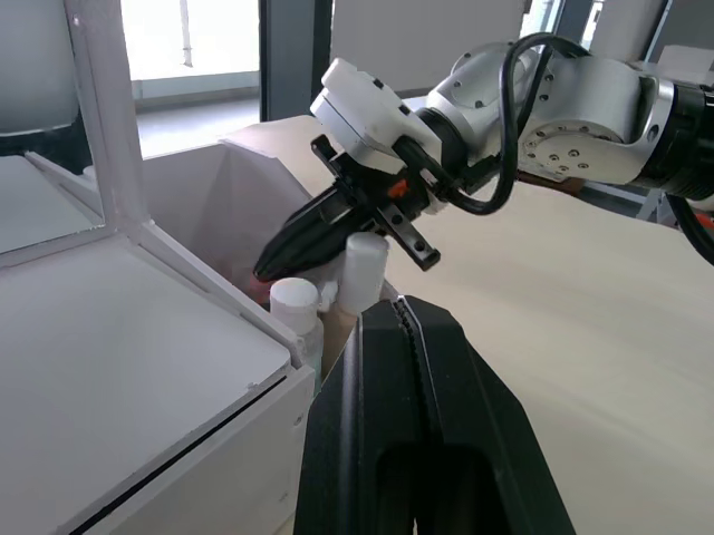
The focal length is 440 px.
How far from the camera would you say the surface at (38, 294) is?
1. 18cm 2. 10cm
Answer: 1
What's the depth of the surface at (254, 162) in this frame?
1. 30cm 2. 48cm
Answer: 1
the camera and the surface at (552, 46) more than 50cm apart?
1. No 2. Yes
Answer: 1
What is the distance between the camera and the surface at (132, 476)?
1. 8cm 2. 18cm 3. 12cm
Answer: 3
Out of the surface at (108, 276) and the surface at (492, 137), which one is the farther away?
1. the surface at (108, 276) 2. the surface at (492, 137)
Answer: 2
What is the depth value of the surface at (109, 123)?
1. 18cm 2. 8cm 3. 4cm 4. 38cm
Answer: 1
